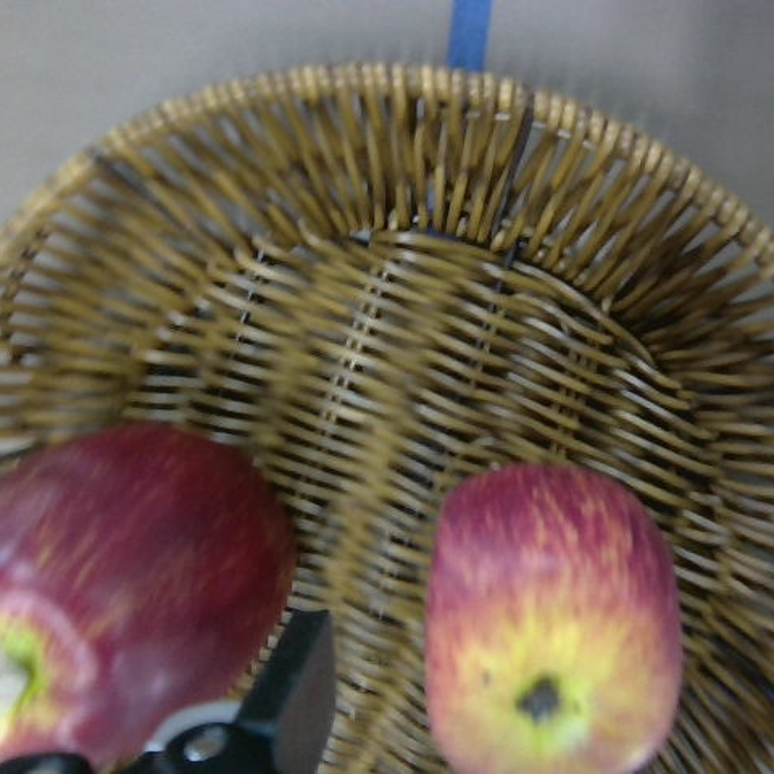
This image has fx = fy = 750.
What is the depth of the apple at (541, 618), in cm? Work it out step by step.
Actual span ≈ 6.0 cm
Edges: (426, 618), (679, 618)
Apparent span = 679 - 426 = 253 px
Distance from the camera = focal length × actual span / apparent span = 750 × 6.0 / 253 = 17.8 cm
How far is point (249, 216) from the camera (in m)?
0.218
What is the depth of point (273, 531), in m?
0.209
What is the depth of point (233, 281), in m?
0.228
